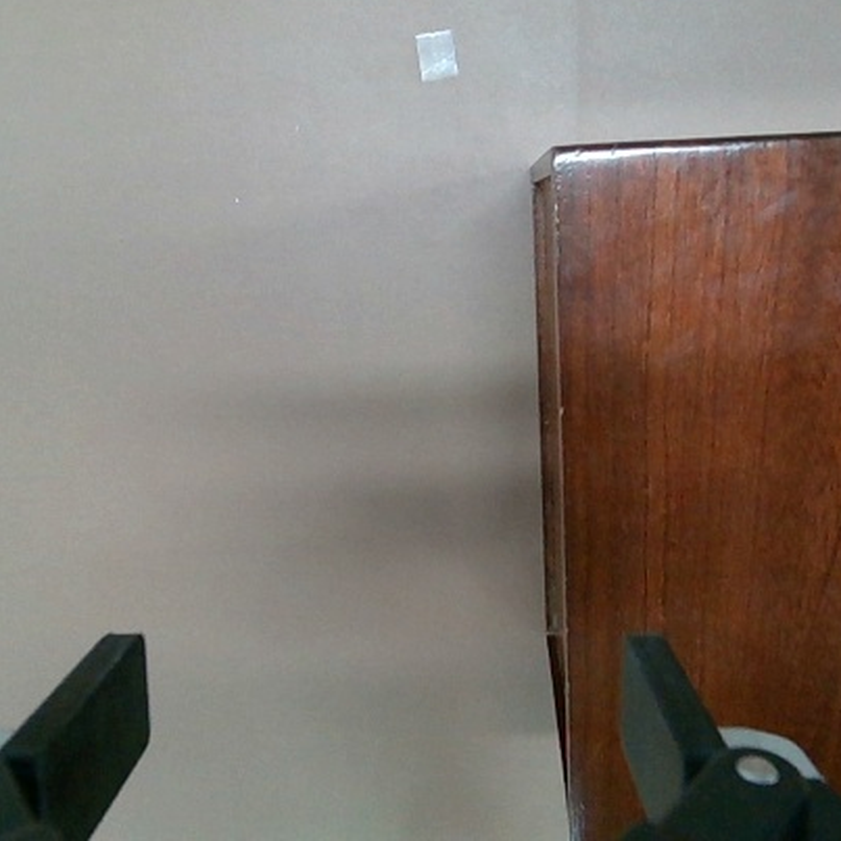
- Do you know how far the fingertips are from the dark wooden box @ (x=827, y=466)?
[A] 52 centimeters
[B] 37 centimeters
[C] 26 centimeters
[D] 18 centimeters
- C
